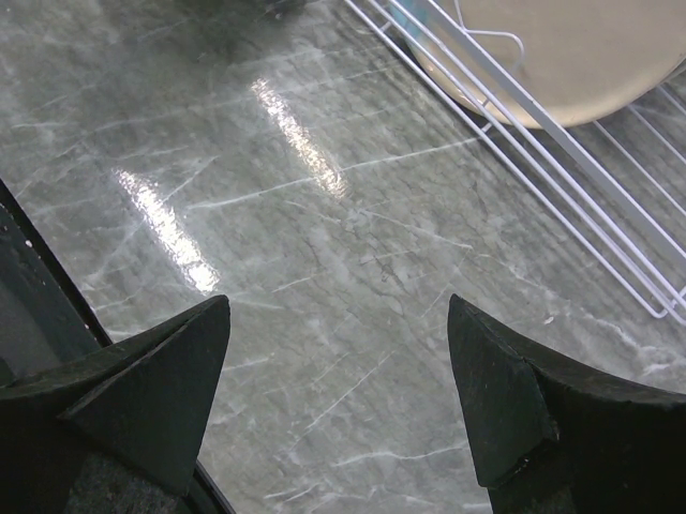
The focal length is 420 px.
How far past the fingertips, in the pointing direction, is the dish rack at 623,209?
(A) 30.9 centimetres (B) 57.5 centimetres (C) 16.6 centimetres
C
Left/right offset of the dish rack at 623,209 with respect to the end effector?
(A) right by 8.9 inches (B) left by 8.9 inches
A
